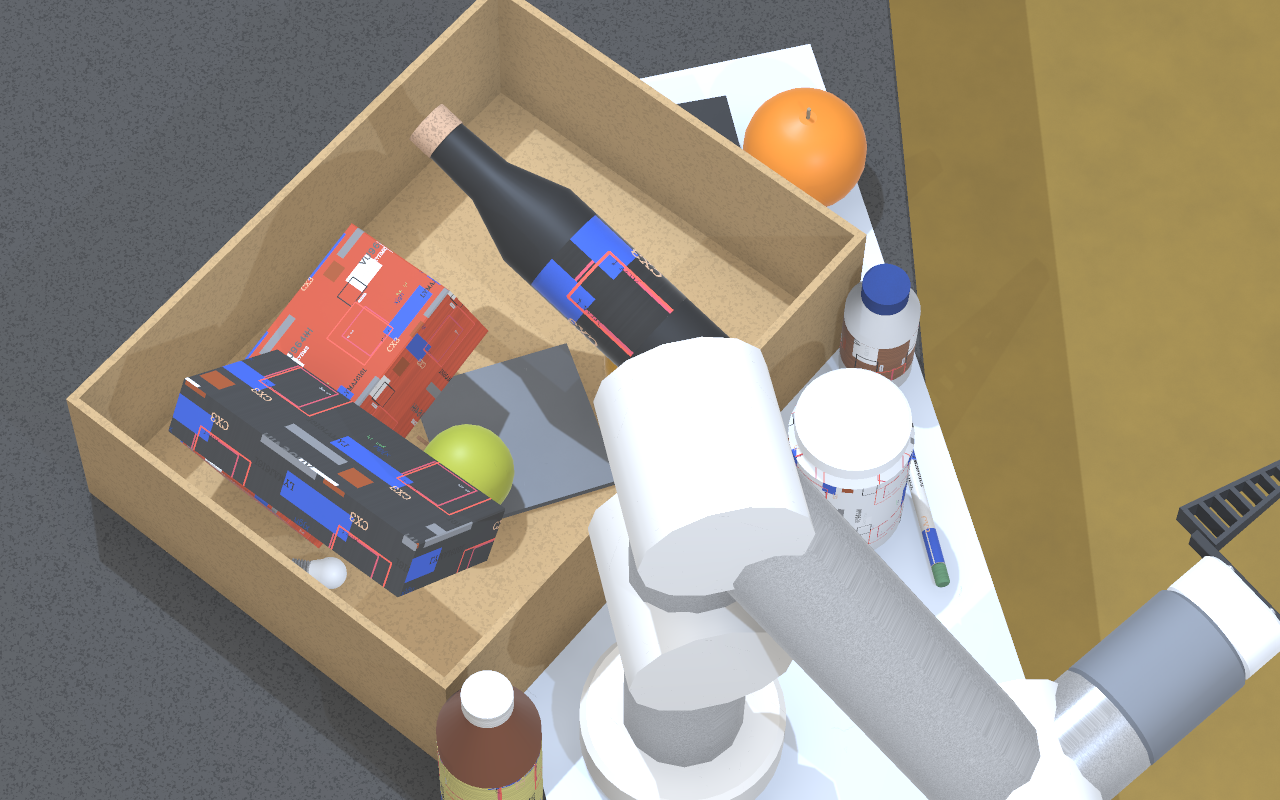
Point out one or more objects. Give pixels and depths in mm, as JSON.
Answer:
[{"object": "pen", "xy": [927, 525], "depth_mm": 2276}, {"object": "jar", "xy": [856, 447], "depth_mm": 2180}]

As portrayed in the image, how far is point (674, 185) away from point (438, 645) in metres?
0.35

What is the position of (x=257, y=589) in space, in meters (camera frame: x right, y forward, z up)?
(-0.231, 2.199, -0.115)

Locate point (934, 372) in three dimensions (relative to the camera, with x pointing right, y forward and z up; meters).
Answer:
(0.260, 3.212, 0.024)

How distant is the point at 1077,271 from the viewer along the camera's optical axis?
3.27 metres

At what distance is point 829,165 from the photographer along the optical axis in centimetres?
234.2

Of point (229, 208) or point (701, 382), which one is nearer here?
point (701, 382)

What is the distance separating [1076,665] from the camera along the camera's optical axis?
2.08m

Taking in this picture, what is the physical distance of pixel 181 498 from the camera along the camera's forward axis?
2171mm

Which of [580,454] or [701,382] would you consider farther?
[580,454]

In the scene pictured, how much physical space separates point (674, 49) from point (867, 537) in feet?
1.32

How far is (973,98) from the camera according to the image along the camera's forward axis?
132.05 inches

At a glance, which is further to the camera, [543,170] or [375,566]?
[543,170]

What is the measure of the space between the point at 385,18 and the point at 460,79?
0.13 metres

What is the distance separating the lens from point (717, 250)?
237.9cm

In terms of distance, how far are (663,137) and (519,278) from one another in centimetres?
13.5

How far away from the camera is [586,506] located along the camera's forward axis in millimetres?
2286

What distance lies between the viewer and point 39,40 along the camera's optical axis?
2457 mm
